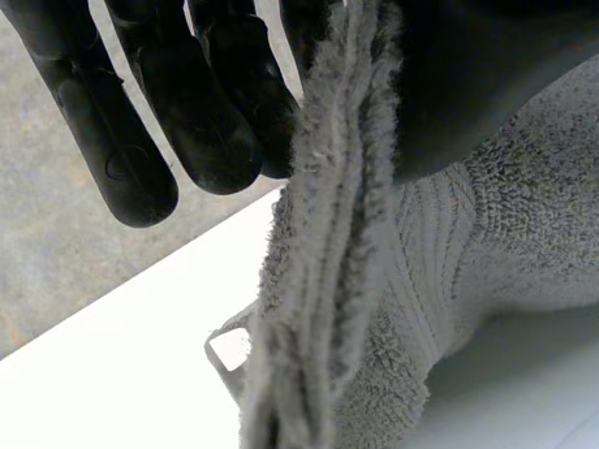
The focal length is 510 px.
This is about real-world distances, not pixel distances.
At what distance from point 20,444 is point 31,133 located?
13.55 inches

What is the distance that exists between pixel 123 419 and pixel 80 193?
329 mm

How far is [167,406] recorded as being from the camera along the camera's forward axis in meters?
0.377

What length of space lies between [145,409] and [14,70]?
0.420m

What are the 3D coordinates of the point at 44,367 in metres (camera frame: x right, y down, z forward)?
(-0.272, 0.153, 0.540)

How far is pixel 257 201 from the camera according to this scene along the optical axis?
27.85 inches

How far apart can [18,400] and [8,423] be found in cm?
3.6

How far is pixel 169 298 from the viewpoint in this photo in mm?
547

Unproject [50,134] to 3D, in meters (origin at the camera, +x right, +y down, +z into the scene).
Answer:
(-0.295, -0.107, 0.596)

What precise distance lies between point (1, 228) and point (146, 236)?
0.548ft

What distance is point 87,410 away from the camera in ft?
1.382

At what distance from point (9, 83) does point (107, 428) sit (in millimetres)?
410

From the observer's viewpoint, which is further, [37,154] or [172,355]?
[37,154]

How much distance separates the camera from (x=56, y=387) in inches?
19.15

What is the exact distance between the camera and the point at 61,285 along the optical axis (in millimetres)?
633

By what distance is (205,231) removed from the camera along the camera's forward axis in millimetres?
689

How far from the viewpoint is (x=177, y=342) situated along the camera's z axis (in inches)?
17.87

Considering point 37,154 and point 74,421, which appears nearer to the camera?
point 74,421

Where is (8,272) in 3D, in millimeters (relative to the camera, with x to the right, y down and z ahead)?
(-350, 58, 607)

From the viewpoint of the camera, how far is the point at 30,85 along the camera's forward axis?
0.579 metres

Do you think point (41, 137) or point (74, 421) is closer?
point (74, 421)
